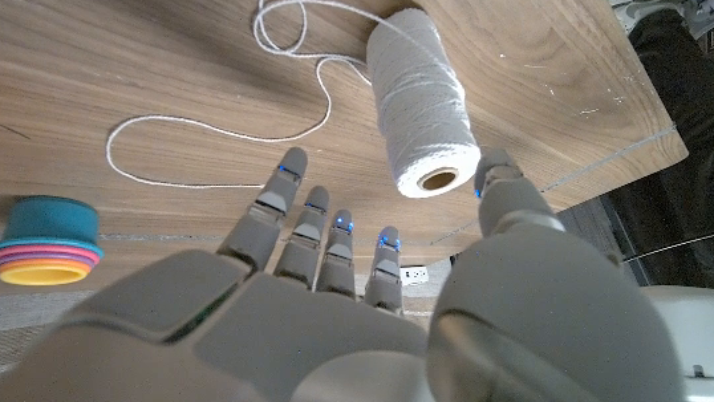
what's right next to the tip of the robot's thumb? a spool of white string
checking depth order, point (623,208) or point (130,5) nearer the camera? Point (130,5) is closer to the camera.
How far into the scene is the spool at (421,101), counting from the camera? The camera is 16.4 centimetres from the spool at (421,101).
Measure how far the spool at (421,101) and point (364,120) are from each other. Roughly 11.3 centimetres.
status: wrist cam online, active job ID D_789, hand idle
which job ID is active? D_789
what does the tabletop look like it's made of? wood or wood laminate
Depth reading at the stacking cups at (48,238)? Roughly 25.4 centimetres.
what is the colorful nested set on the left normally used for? kids' stacking and nesting play
